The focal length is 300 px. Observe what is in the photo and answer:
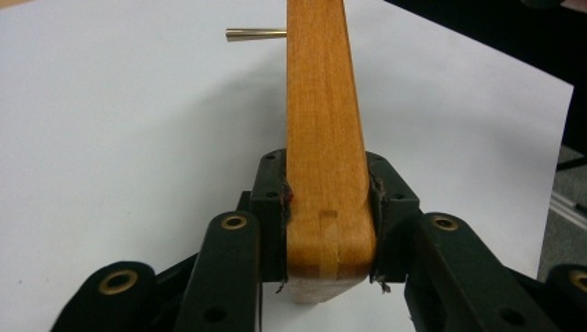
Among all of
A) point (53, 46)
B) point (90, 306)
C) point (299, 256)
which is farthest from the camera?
point (53, 46)

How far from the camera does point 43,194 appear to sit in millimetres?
186

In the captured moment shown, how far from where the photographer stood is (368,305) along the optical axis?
0.174 metres

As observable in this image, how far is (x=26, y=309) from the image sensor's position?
149 mm

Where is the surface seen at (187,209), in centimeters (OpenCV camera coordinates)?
(-6.8, 2.8, 19.4)

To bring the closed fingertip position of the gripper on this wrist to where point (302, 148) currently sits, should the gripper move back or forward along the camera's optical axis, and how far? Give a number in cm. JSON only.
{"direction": "back", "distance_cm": 2.3}

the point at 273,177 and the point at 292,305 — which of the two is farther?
the point at 292,305

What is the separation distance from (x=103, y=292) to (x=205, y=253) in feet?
0.064

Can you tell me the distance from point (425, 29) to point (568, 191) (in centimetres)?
112.9

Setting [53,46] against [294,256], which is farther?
[53,46]

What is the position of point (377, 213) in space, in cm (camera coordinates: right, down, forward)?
(2.2, 1.2, 7.9)

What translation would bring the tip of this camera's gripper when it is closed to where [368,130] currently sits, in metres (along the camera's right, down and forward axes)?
(0.056, -0.033, 0.151)

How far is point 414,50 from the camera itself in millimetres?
358

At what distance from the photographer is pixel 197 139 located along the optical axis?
0.229 metres

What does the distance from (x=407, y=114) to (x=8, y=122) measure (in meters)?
0.321

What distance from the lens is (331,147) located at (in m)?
0.089

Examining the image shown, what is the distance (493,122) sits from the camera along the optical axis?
11.68 inches

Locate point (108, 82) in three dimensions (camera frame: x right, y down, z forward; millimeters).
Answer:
(-157, -71, 252)

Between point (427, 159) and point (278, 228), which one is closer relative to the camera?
point (278, 228)

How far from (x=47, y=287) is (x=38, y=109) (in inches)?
5.57

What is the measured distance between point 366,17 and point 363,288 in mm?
347

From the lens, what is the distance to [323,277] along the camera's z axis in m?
0.076

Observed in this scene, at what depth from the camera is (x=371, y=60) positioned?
0.332 meters

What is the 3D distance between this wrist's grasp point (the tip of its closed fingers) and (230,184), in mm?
112

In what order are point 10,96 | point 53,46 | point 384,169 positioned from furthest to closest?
point 53,46 → point 10,96 → point 384,169

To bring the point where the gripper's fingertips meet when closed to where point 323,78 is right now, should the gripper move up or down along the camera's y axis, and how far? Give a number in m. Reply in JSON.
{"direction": "up", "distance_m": 0.033}

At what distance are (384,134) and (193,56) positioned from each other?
0.641 ft
